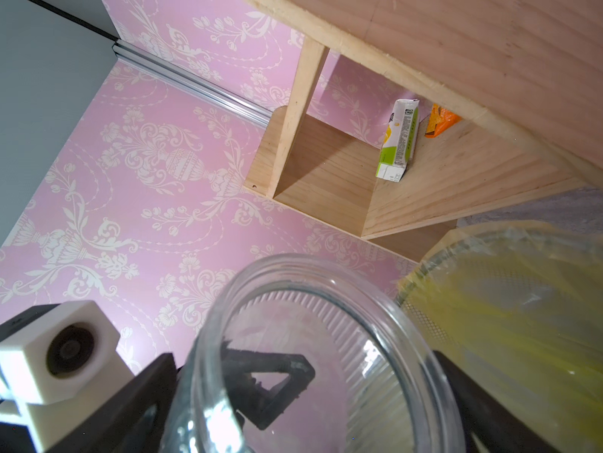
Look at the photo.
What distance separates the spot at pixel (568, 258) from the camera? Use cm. Roughly 13.3cm
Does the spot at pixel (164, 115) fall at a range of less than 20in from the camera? No
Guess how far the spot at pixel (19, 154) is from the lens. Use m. Roughly 0.584m
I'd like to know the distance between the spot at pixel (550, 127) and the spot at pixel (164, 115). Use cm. Roughly 76.5cm
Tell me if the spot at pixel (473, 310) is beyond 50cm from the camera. No
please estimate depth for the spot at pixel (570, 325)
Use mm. Roughly 210mm
